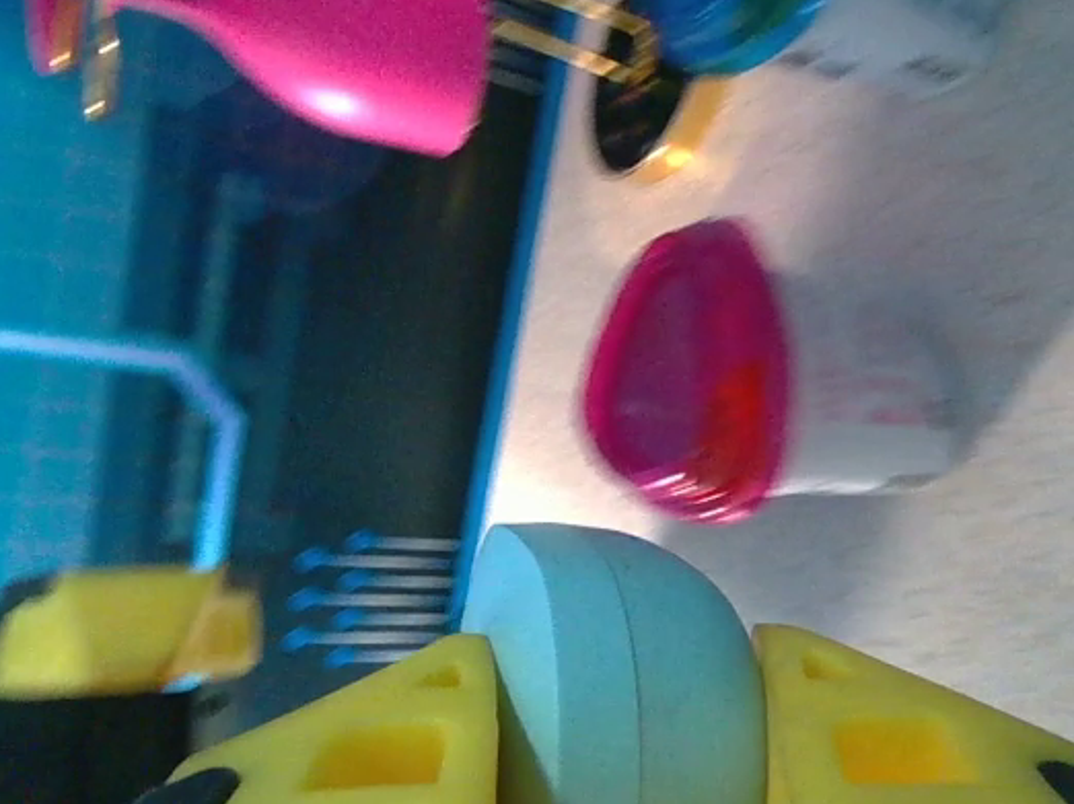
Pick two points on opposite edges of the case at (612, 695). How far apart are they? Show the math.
Real size ≈ 2.4 cm
Edge pixels: (505, 695), (762, 695)
Size in pixels = 762 − 505 = 257 px
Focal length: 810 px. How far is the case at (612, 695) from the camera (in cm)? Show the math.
Distance = focal length × real size / size in pixels = 810 × 2.4 / 257 = 7.6 cm
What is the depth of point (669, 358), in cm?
25.6
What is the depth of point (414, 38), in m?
0.343
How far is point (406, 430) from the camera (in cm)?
72.6
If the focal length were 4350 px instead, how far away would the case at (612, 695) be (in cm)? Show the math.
Distance = focal length × real size / size in pixels = 4350 × 2.4 / 257 = 40.6 cm
